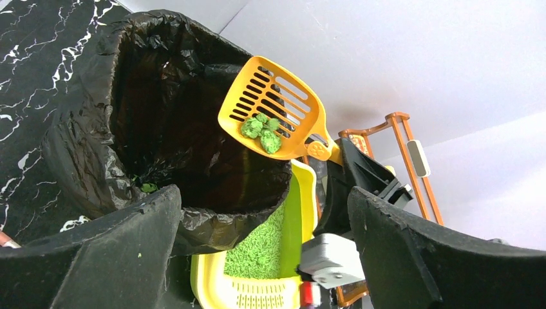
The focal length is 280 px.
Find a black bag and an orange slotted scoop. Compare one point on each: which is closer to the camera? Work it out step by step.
Black bag: pixel (135, 134), depth: about 46.5 cm
Orange slotted scoop: pixel (255, 96), depth: about 33.9 cm
Comparison: 33.9 < 46.5
Closer: orange slotted scoop
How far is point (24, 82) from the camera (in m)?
0.471
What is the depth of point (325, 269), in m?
0.228
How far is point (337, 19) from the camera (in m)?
0.645
